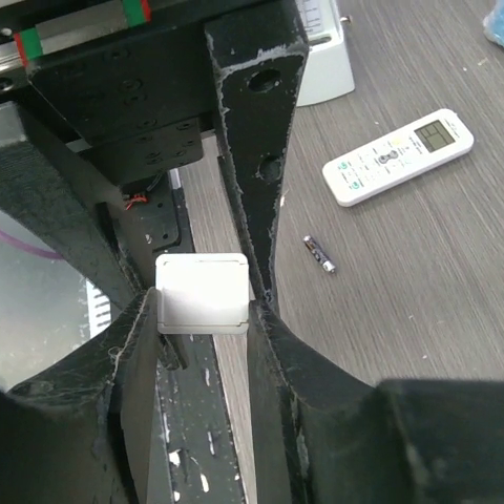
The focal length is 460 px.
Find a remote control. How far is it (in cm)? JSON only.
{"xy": [435, 139], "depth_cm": 41.4}
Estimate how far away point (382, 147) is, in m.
0.426
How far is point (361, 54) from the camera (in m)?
0.503
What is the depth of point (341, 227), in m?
0.434
